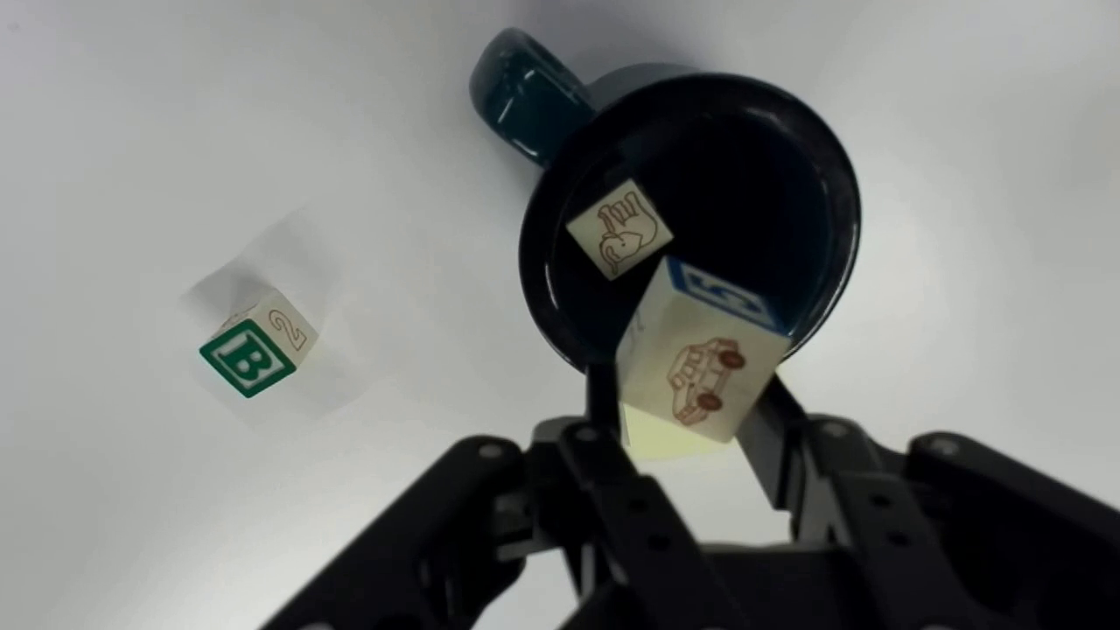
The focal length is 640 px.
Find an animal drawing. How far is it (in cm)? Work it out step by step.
Position in the image: (620, 229)
Opposite edges: (599, 248), (647, 209)
Span in the image = √((647 − 599)² + (248 − 209)²) = 62 px
Real span ≈ 2.2 cm
Depth = focal length × real span ÷ span in the image = 640 × 2.2 ÷ 62 = 22.7 cm
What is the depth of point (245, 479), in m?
0.349
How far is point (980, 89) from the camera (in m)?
0.267
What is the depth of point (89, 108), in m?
0.259
